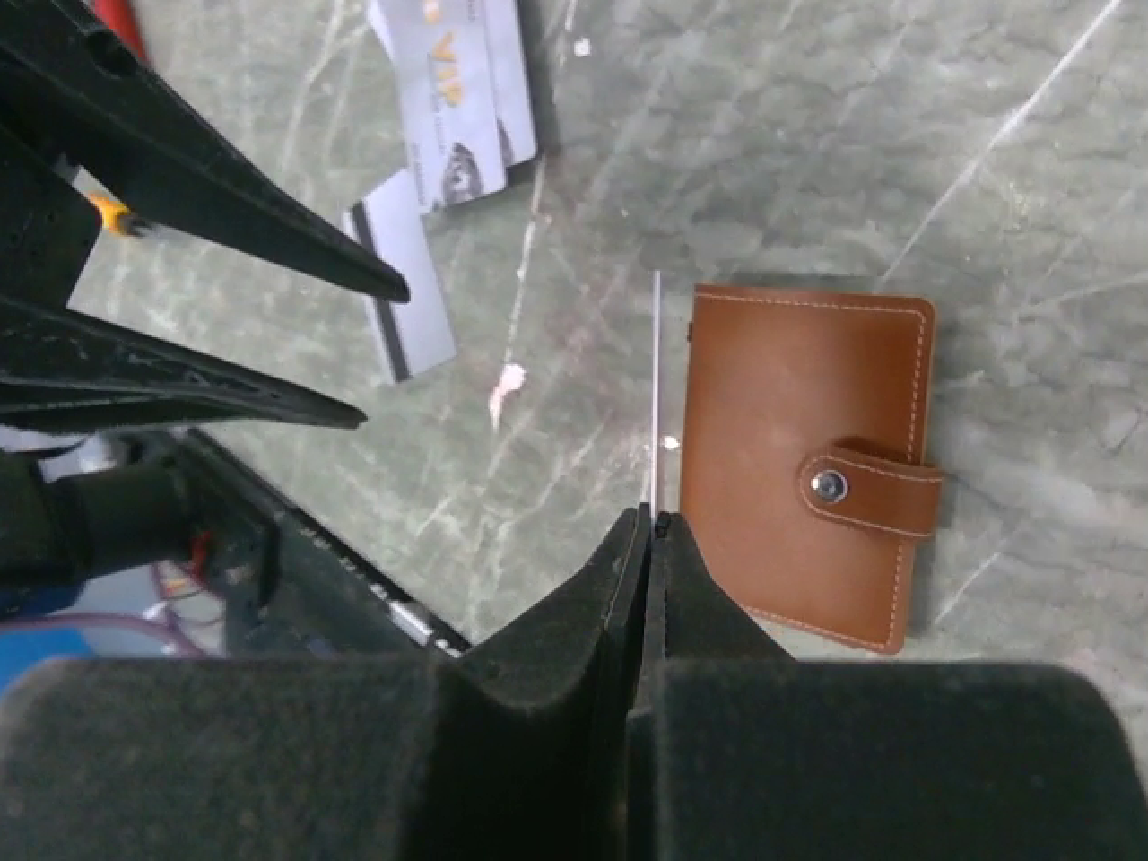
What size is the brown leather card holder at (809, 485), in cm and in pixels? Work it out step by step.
Physical size: about 10.2 cm
Opposite edges: (801, 626), (823, 294)
Apparent size = sqrt((823 - 801)^2 + (626 - 294)^2) = 333 px
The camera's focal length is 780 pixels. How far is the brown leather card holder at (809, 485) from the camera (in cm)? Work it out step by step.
Distance = focal length * physical size / apparent size = 780 * 10.2 / 333 = 23.9 cm
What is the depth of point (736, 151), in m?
0.246
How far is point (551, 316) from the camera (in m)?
0.301
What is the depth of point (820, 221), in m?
0.233
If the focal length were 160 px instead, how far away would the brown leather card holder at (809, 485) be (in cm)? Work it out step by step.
Distance = focal length * physical size / apparent size = 160 * 10.2 / 333 = 4.9 cm
